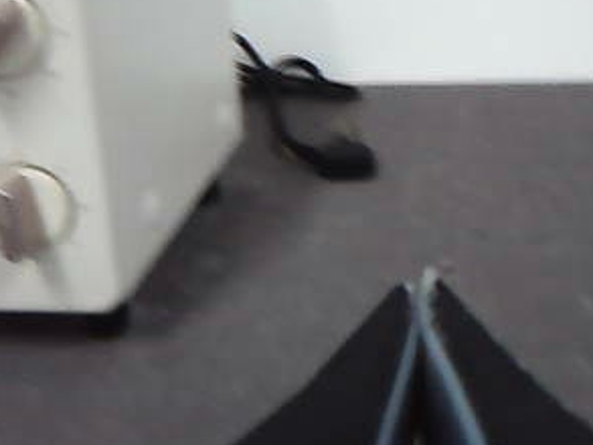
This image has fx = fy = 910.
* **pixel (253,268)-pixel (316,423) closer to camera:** pixel (316,423)
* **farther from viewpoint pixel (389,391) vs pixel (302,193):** pixel (302,193)
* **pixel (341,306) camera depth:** 46.1 centimetres
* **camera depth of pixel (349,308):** 45.9 centimetres
